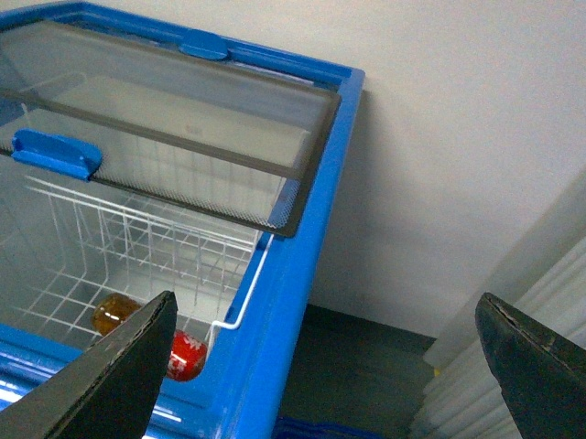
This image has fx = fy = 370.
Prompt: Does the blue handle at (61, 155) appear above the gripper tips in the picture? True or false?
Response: True.

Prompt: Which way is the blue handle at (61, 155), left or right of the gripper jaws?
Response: Left.

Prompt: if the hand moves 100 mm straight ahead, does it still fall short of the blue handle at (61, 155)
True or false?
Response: True.

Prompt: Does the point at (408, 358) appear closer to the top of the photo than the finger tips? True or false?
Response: False.

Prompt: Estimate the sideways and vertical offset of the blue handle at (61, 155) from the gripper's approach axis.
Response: 231 mm left; 47 mm down.

